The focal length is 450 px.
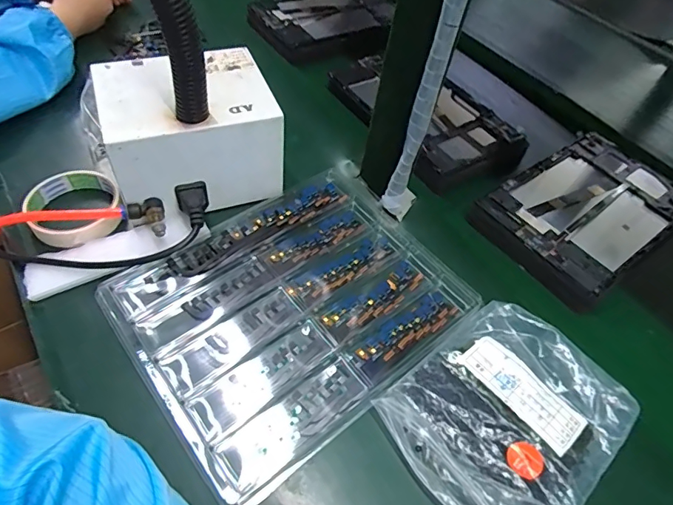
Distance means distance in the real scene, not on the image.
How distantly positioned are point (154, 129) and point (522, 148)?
0.441m

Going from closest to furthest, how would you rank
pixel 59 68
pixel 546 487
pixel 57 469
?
pixel 57 469, pixel 546 487, pixel 59 68

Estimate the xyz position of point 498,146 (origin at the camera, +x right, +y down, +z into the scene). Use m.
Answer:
(0.201, -0.132, 0.568)

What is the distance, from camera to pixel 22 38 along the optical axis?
537 millimetres

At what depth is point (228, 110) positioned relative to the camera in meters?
0.407

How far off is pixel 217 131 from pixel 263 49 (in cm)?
39.5

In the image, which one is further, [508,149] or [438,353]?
[508,149]

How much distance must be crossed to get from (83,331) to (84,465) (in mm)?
149

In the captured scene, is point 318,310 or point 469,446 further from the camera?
point 318,310

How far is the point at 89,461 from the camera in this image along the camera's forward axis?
25.2 cm

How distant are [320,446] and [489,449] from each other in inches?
5.02

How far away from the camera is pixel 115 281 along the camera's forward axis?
391 mm

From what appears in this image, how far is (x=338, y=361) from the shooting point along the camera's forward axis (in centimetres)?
36.9

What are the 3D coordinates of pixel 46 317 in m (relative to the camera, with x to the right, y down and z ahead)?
(-0.249, 0.056, 0.376)

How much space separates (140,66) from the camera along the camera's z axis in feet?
1.441

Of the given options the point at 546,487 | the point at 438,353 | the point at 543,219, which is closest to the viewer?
the point at 546,487

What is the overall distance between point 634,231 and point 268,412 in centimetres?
42.9

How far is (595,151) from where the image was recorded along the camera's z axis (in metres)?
0.581

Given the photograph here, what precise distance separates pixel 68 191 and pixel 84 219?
8.7 centimetres

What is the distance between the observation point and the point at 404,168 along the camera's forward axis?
44.4 centimetres

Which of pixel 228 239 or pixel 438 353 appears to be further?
pixel 228 239

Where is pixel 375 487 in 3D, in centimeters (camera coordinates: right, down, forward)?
(2.8, 17.0, 32.3)

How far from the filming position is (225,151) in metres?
0.415
